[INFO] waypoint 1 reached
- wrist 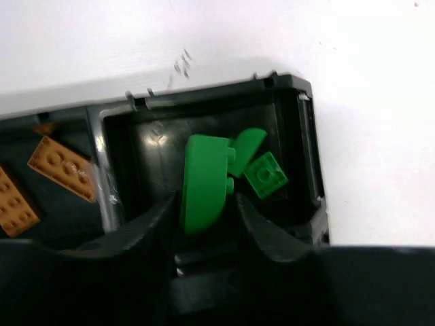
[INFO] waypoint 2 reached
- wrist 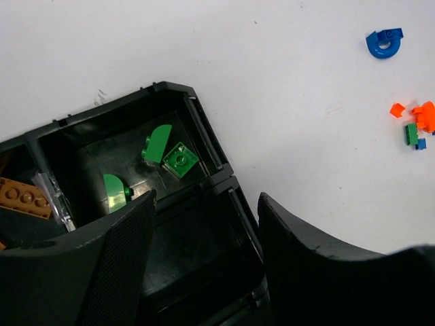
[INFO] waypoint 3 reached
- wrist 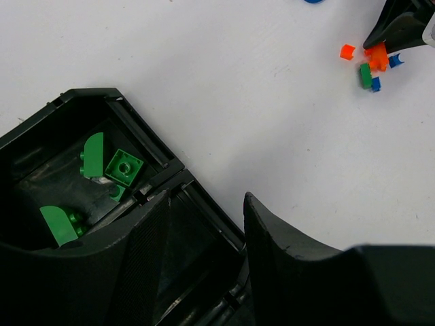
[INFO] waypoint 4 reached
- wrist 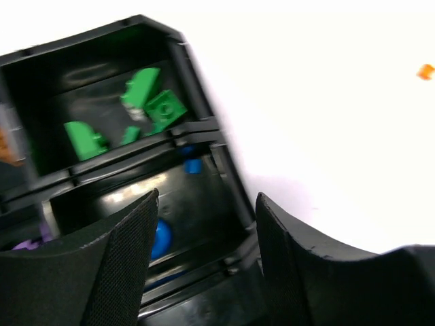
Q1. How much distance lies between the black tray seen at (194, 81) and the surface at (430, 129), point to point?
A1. about 30.9 centimeters

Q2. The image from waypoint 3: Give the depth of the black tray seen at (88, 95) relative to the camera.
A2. about 25.4 centimeters

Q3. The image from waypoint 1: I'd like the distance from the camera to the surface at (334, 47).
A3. about 26.5 centimeters

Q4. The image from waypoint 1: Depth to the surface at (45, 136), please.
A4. about 23.7 centimeters

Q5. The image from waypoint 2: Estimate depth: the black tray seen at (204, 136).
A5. about 31.3 centimeters

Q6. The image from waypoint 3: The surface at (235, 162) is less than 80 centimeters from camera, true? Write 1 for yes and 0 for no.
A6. 1

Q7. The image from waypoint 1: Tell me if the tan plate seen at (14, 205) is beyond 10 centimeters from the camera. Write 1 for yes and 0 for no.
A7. 1

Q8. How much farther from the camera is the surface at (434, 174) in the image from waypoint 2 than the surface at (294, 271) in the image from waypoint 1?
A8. 36.3 centimeters

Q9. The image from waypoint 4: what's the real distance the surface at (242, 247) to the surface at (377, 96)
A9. about 26.5 centimeters

